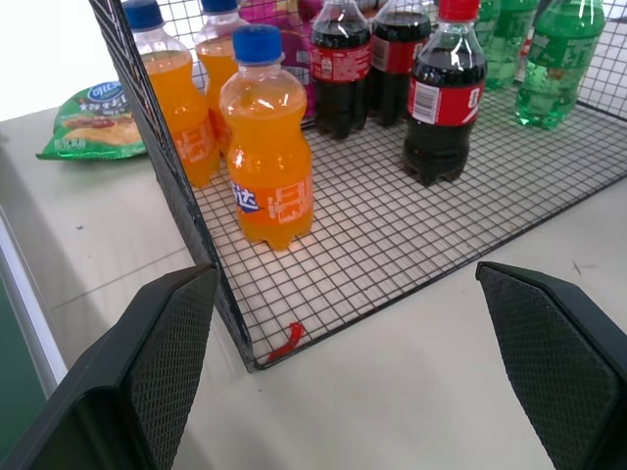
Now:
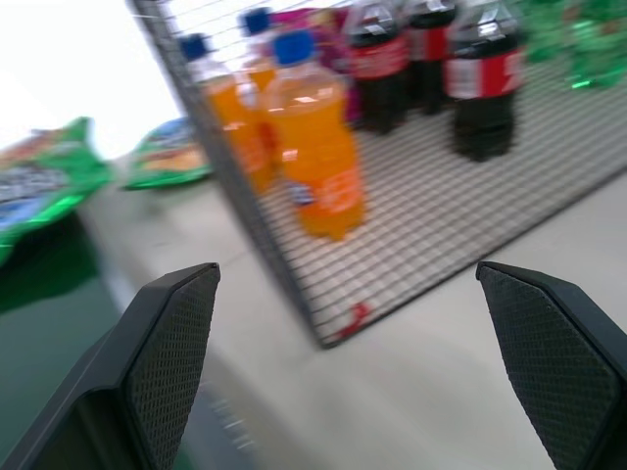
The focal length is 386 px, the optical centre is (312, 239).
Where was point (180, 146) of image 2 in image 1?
[114, 115]
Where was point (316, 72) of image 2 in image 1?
[280, 77]
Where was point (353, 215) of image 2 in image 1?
[300, 226]
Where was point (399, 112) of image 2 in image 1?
[356, 119]
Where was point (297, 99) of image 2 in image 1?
[257, 102]
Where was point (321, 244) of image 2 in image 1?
[263, 251]
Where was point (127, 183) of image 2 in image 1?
[45, 151]
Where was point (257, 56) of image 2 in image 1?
[216, 36]
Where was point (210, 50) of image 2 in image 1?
[162, 20]
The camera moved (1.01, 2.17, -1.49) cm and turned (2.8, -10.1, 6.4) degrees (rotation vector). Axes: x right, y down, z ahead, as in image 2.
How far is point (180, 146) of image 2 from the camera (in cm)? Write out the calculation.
Same point in image 1: (114, 115)
Lens distortion: small
Without the rotation = (114, 115) rotated by (-2.8, 10.1, -6.4) degrees = (185, 161)
Disparity in y = 161 - 146 = 15 px
Pixels from centre = 161 - 239 = -78 px
Depth = (focal length * move down - pixels from centre * move ahead) / disparity = (386 * 2.17 - (-78) * (-1.49)) / 15 = (837.62 - 116.22) / 15 = 721.4 / 15 = 48.1 cm
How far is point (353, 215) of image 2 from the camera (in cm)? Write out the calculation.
Same point in image 1: (300, 226)
Lens distortion: small
Without the rotation = (300, 226) rotated by (-2.8, 10.1, -6.4) degrees = (368, 242)
Disparity in y = 242 - 215 = 27 px
Pixels from centre = 242 - 239 = 3 px
Depth = (focal length * move down - pixels from centre * move ahead) / disparity = (386 * 2.17 - 3 * (-1.49)) / 27 = (837.62 - (-4.47)) / 27 = 842.09 / 27 = 31.2 cm
